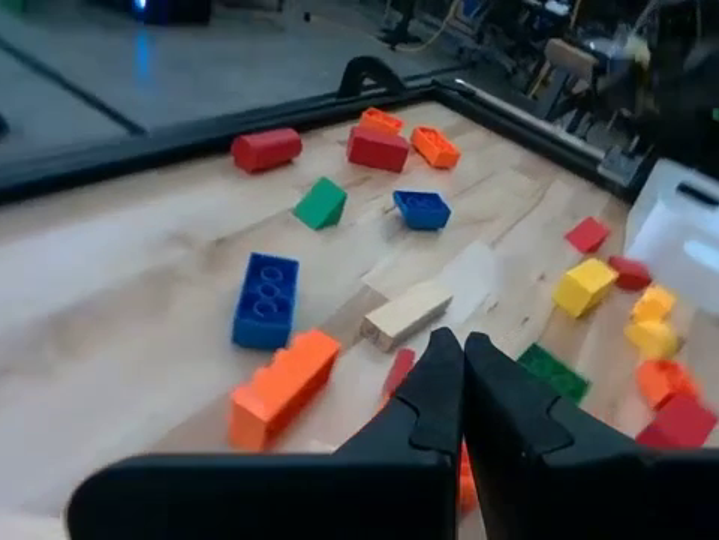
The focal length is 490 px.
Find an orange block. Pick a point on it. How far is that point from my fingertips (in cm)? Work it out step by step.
Where the fingertips would meet: at (456, 359), depth ≈ 11.0 cm
Orange block: at (285, 389), depth ≈ 23.3 cm
Ahead = object depth - fingertip depth = 23.3 - 11.0 = 12.3 cm
Right of the fingertips ≈ -7.1 cm
Down from the fingertips ≈ 3.6 cm
Total distance = sqrt(ahead^2 + right^2 + down^2) = sqrt(12.3^2 + (-7.1)^2 + 3.6^2) = 14.7 cm
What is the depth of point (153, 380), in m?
0.247
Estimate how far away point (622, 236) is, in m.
0.594
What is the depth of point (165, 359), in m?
0.259
